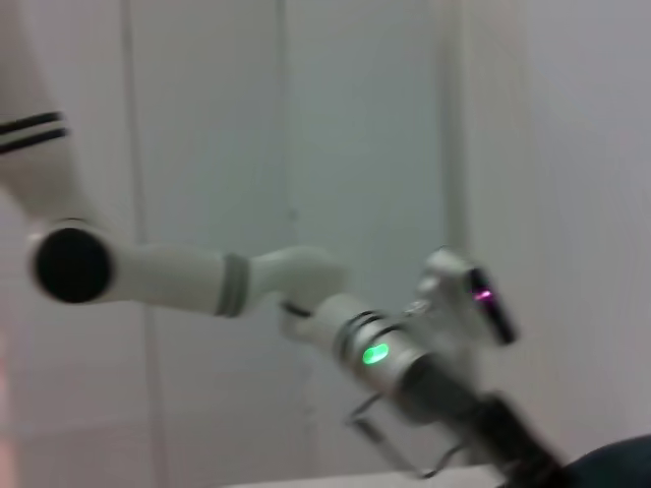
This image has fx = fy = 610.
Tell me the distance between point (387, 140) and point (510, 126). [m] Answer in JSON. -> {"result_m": 0.37}
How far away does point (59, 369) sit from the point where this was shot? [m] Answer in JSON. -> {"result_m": 1.54}
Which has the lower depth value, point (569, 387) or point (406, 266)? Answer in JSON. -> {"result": "point (569, 387)"}
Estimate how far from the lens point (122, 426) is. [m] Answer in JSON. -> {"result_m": 1.57}
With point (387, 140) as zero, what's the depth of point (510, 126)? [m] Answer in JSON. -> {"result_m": -0.31}
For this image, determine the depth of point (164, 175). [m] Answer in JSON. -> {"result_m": 1.49}
